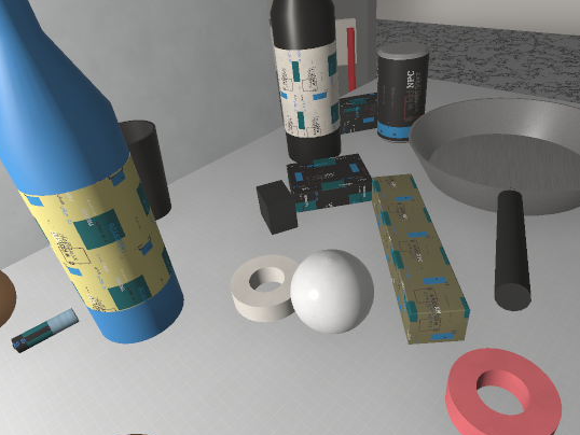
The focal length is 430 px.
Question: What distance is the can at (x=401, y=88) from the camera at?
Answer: roughly 55 centimeters

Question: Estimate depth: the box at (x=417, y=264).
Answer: roughly 35 centimeters

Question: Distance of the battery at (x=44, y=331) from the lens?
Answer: roughly 37 centimeters

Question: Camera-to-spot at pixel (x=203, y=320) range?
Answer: roughly 37 centimeters

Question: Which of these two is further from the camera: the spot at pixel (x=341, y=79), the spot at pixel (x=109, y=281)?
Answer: the spot at pixel (x=341, y=79)

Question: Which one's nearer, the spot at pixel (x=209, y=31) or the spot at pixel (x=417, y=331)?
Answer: the spot at pixel (x=417, y=331)

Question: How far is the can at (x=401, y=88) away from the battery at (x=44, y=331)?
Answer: roughly 48 centimeters

